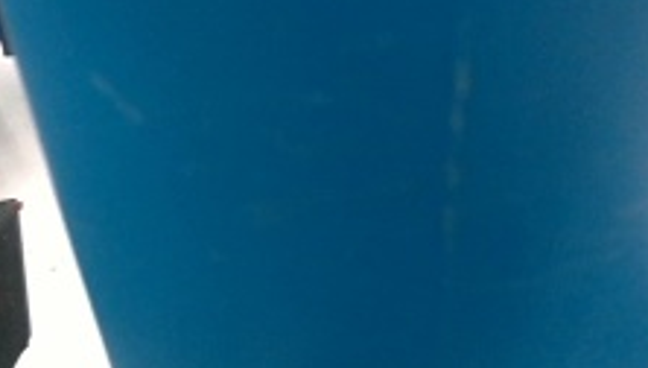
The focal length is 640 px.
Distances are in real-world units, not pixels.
**Can you estimate how far point (x=71, y=278) is from point (x=45, y=319)?**
2.1 centimetres

**What's the distance from my viewpoint to point (x=80, y=311)?**
22.3 centimetres

**Hey, which is nearer the camera, point (x=51, y=217) or point (x=42, y=337)?**
point (x=42, y=337)

**Measure point (x=48, y=185) to point (x=42, y=337), straight line.**
9.9 centimetres

